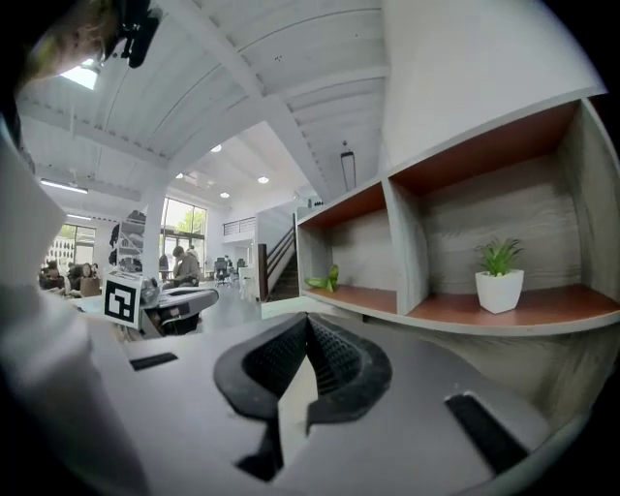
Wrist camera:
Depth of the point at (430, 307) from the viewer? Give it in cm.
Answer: Looks like 17.5 centimeters.
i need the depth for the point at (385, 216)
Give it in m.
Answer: About 0.338 meters from the camera.
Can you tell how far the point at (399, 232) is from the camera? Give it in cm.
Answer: Depth: 18.9 centimeters.
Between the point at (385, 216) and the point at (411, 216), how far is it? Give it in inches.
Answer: About 4.7 inches apart.
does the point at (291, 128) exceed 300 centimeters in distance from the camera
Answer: no
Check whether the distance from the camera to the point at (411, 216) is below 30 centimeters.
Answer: yes
